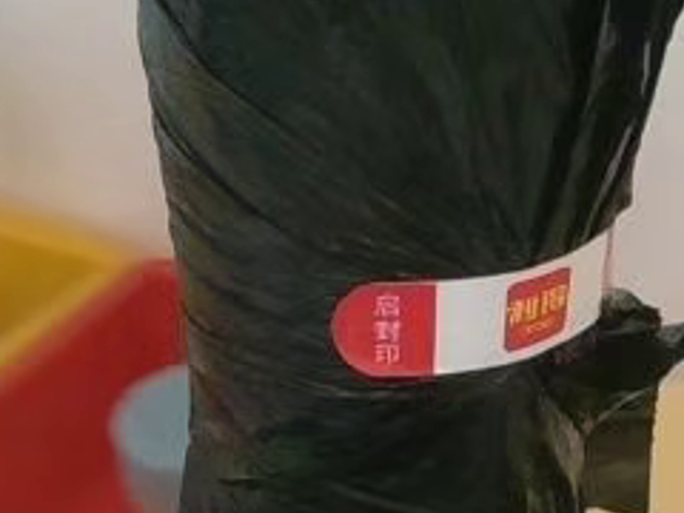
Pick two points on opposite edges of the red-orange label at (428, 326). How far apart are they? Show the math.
Physical span ~ 2.7 cm
Edges: (334, 347), (602, 289)
Apparent span = sqrt((602 - 334)**2 + (347 - 289)**2) = 274 px
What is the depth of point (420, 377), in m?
0.102
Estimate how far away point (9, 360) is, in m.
0.388
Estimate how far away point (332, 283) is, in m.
0.097
